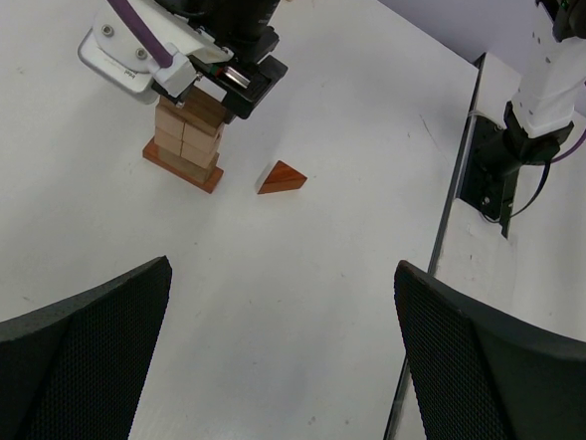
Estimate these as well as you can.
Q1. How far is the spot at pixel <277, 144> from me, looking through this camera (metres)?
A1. Roughly 0.522 metres from the viewpoint.

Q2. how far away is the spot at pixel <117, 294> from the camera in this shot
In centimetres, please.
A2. It's 10.8 centimetres away.

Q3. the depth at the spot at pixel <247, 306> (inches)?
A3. Around 16.7 inches.

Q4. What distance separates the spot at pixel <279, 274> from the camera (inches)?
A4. Depth: 17.8 inches.

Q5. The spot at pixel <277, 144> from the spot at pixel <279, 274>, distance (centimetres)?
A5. Roughly 17.8 centimetres in a straight line.

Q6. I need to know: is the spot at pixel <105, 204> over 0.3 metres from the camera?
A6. yes

